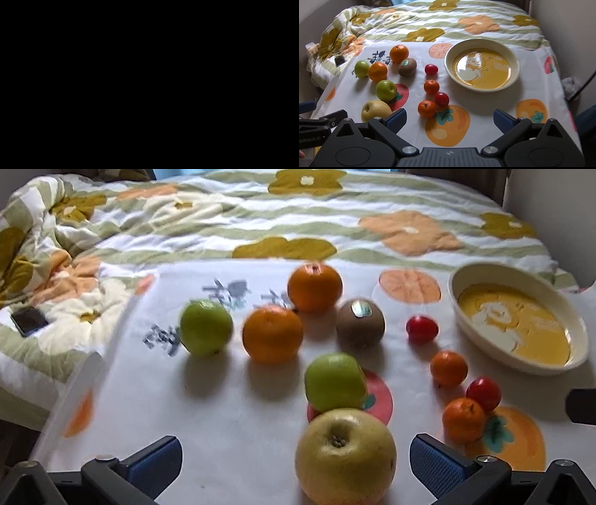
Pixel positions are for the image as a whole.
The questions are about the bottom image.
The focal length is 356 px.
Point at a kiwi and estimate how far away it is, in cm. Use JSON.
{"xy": [359, 323], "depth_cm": 33.7}
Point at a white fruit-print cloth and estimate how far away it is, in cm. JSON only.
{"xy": [230, 438], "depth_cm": 28.8}
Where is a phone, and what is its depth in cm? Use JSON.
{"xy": [29, 320], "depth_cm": 69.5}
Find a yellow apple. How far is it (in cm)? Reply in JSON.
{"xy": [345, 460], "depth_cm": 21.1}
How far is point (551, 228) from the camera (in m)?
1.018
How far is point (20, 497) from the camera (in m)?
0.071
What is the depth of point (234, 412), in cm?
30.7
